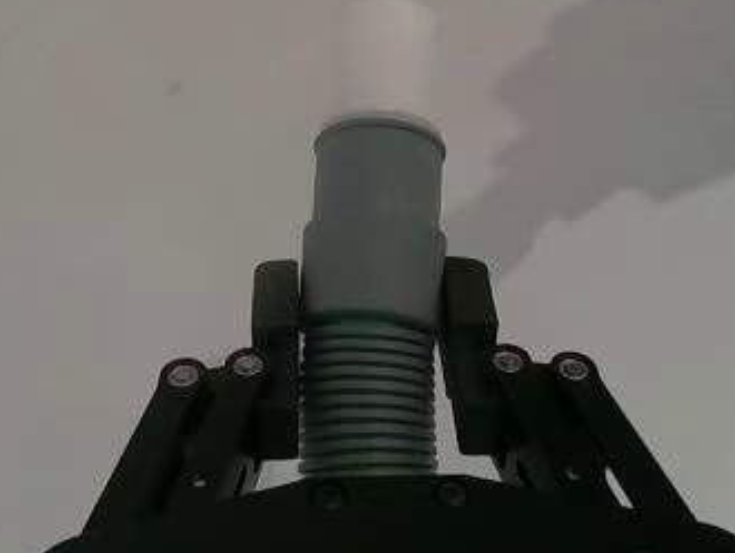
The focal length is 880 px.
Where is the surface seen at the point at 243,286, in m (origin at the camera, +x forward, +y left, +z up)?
(0.318, 0.045, -0.003)

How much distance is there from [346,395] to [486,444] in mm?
25

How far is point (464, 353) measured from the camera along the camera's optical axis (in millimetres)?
152

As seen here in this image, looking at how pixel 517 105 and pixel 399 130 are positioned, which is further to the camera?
pixel 517 105

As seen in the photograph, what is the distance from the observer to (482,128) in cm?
32.7

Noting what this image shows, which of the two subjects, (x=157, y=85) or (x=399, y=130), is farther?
(x=157, y=85)

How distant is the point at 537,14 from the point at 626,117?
0.202 feet

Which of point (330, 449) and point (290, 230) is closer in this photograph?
point (330, 449)

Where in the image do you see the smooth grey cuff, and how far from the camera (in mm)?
[381,199], 161 mm

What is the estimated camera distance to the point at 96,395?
1.005ft

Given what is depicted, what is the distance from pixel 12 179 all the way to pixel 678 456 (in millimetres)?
271

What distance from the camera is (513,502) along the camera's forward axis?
0.11m

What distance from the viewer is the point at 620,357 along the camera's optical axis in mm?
281

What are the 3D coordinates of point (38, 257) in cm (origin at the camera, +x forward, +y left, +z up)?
(33.6, 12.7, 0.7)

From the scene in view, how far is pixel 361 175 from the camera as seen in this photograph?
6.42 inches

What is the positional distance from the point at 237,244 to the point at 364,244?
174 millimetres

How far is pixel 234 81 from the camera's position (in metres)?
0.36

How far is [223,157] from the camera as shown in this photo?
344 millimetres
